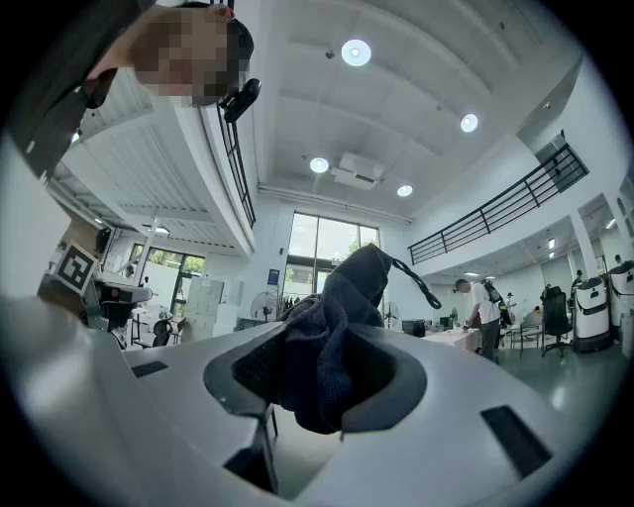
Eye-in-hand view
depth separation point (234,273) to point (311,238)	1.3 metres
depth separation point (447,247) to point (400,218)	1.7 metres
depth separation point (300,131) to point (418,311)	1.0 metres
